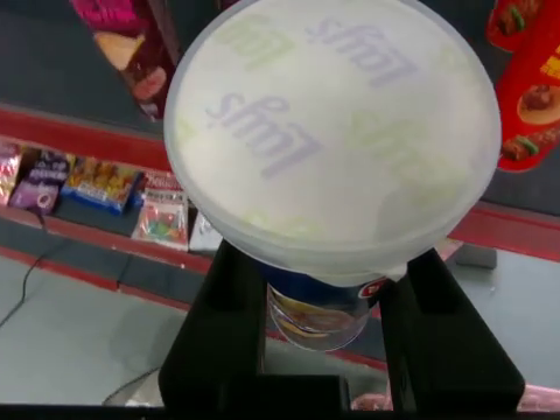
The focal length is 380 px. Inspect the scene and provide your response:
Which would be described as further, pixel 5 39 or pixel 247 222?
pixel 5 39

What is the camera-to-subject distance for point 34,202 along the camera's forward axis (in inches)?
34.06

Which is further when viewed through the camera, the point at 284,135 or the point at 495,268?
the point at 495,268

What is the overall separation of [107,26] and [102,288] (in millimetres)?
1169

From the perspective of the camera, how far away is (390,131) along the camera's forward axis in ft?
0.23

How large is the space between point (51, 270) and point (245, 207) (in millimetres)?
1450

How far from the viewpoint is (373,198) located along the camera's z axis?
2.58 inches

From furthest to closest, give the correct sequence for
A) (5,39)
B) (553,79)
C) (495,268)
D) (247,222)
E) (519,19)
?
(495,268) > (5,39) > (519,19) > (553,79) > (247,222)

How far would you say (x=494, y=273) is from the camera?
124.3 centimetres

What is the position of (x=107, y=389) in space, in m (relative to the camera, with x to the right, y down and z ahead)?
(-0.516, 0.541, 1.176)

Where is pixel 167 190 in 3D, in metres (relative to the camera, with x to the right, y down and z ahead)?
(-0.230, -0.039, 0.804)

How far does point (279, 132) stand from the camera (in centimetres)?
6.8

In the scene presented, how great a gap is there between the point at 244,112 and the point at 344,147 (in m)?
0.02

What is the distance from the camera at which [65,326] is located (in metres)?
1.26

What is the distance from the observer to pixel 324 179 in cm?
6.6

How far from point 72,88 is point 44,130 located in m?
0.06

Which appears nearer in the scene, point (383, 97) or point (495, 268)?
point (383, 97)

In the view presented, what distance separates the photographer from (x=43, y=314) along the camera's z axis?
1.29 meters

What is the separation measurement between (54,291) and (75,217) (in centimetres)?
61.4

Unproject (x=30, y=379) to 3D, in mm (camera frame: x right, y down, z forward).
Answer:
(-770, 527, 1215)

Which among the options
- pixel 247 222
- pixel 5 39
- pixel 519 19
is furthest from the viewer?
pixel 5 39

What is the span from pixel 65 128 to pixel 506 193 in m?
0.44

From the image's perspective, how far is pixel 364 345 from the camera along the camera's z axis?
1008 millimetres
